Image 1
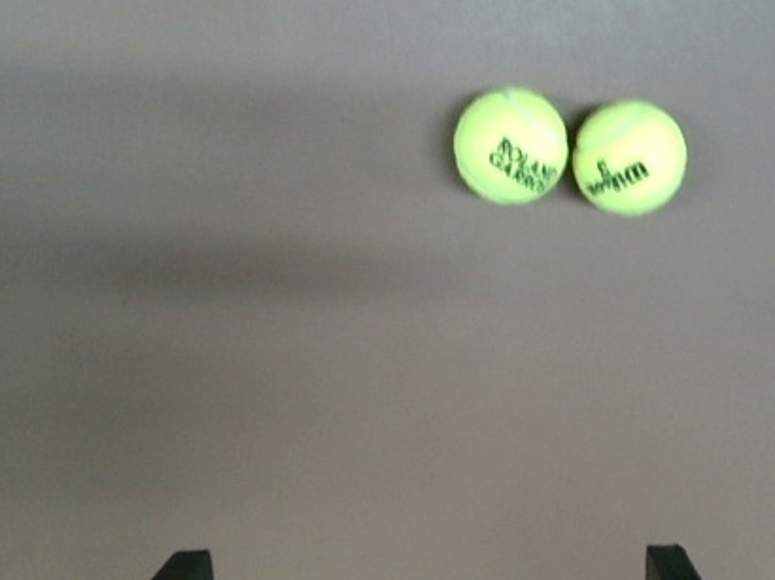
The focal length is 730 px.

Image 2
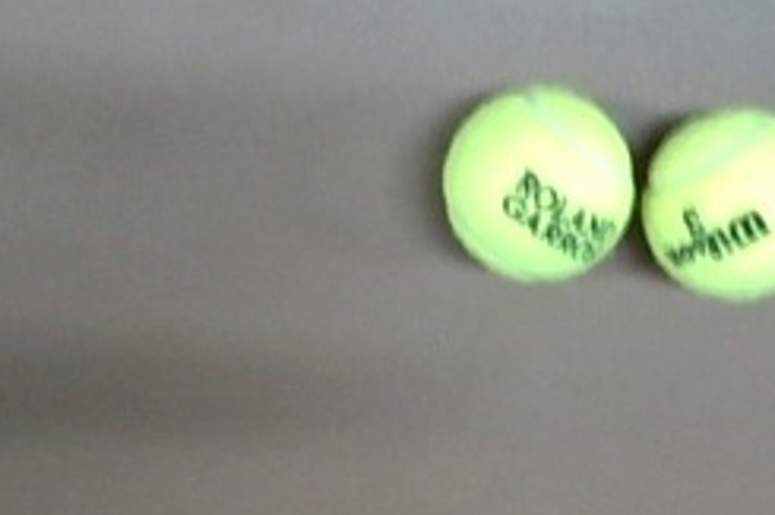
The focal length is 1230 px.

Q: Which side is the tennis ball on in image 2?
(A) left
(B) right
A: (B)
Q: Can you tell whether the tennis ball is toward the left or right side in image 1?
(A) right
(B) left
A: (A)
